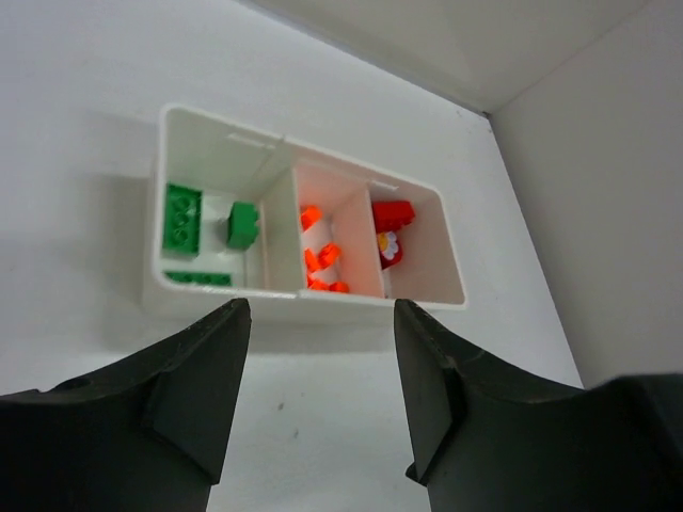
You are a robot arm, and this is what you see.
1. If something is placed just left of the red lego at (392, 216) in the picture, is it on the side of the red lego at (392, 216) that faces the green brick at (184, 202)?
yes
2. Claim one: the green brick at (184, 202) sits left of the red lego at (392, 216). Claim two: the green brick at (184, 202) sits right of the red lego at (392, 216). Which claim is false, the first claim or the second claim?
the second claim
